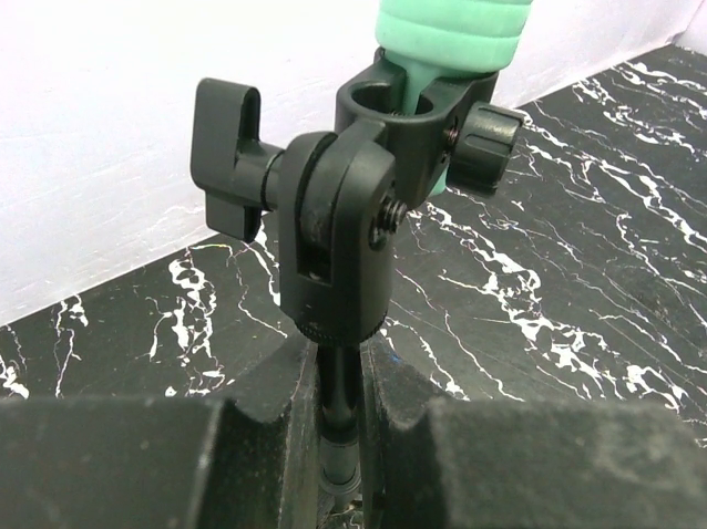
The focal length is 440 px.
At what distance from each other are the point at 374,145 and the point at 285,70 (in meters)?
0.328

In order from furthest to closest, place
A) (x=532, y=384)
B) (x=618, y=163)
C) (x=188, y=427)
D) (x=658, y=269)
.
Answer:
1. (x=618, y=163)
2. (x=658, y=269)
3. (x=532, y=384)
4. (x=188, y=427)

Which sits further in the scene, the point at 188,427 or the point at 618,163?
the point at 618,163

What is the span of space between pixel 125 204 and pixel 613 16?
64.8 centimetres

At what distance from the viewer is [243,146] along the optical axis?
0.237ft

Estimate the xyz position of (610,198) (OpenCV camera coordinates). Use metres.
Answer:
(0.274, -0.071, 0.466)

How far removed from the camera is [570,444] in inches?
1.27

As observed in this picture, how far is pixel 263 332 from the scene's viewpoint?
35.3cm

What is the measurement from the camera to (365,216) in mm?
64

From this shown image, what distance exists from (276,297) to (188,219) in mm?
112

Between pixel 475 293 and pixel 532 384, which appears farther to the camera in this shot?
pixel 475 293

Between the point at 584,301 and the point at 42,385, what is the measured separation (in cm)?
44.5

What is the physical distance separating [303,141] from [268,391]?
0.145ft

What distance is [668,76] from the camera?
2.083 feet

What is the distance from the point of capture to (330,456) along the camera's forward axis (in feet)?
0.423

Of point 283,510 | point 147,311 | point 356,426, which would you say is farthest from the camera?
point 147,311

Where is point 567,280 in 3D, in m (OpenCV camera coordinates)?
(0.194, 0.015, 0.394)

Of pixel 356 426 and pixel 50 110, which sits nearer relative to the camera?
pixel 356 426

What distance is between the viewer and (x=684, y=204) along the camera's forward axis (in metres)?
0.463

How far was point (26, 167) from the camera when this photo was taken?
0.953 ft

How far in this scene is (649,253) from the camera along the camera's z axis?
1.366 ft

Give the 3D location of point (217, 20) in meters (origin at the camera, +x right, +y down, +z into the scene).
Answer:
(-0.095, -0.171, 0.301)

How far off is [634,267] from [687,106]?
13.18 inches
